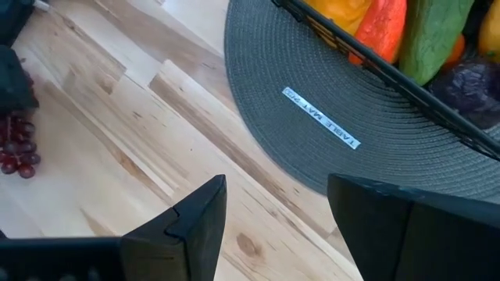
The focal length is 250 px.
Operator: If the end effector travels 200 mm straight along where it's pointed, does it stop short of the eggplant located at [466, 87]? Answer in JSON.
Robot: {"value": false}
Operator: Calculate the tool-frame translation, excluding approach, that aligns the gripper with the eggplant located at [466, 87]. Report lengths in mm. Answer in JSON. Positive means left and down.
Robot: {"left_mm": -145, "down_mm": -28}
